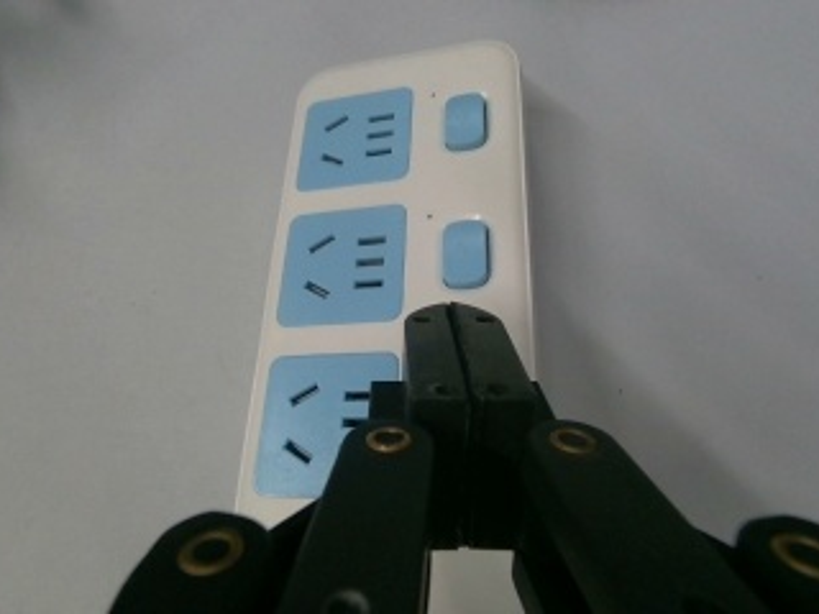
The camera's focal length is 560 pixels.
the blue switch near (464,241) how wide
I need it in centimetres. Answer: 1.1 cm
